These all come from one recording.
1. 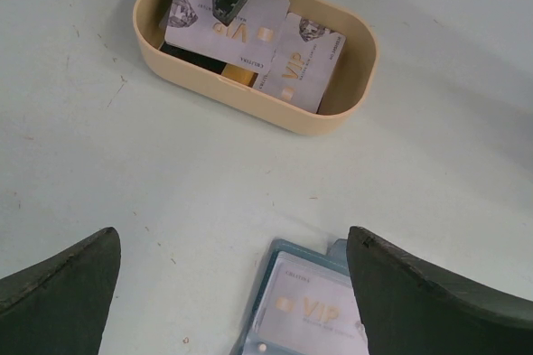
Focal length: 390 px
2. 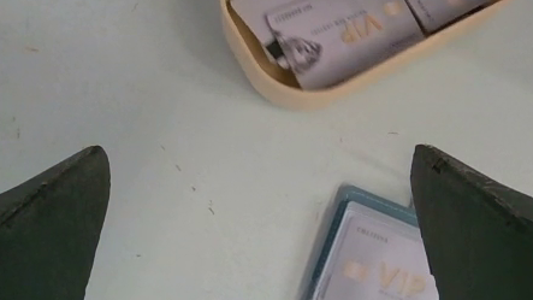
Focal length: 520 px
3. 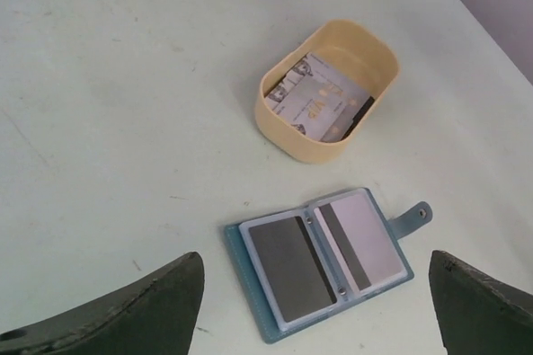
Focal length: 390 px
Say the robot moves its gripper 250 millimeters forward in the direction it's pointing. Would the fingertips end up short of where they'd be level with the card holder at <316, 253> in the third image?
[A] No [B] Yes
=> A
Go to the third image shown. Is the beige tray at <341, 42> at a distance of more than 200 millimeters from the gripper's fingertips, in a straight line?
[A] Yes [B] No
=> A
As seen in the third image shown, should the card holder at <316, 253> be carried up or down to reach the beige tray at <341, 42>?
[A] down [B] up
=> B
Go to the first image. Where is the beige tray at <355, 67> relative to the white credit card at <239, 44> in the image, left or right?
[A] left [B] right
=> B
